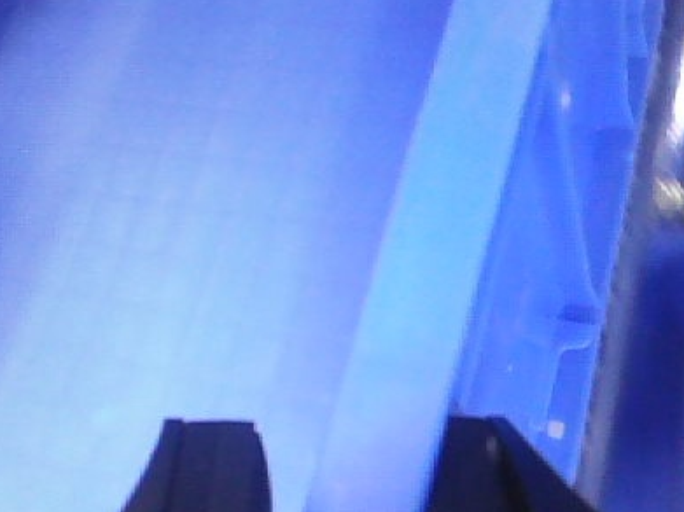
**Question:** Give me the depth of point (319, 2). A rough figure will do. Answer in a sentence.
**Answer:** The camera is 35 cm from point (319, 2).

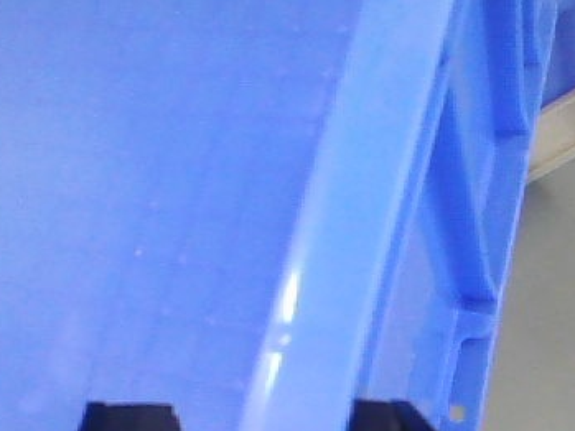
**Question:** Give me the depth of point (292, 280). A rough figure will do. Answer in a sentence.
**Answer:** The camera is 12 cm from point (292, 280).

